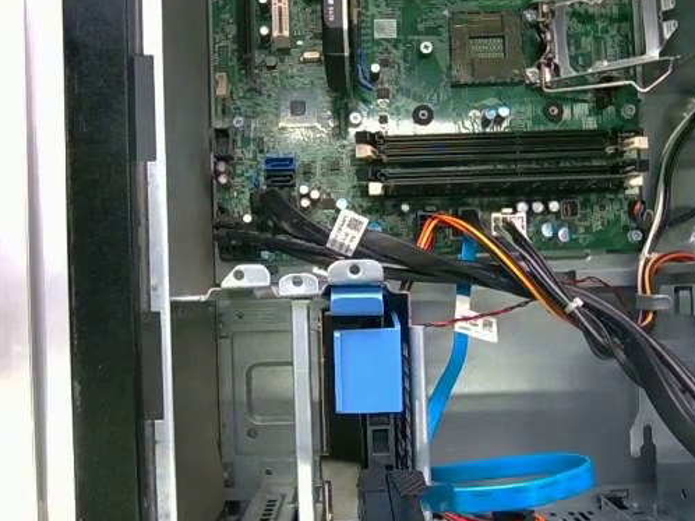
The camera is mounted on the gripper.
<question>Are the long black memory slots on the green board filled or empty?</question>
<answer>Empty</answer>
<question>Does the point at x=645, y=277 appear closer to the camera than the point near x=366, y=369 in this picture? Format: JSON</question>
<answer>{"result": false}</answer>
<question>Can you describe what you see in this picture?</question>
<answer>I see the inside of an open computer case, with a green circuit board at the top, bundles of black and colored cables across the middle, and a metal bracket area with a blue plastic part below.</answer>
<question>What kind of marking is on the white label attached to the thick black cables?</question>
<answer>A square black-and-white code and printed text</answer>
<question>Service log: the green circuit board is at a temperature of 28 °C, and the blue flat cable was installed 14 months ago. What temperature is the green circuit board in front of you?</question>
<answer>28 °C</answer>
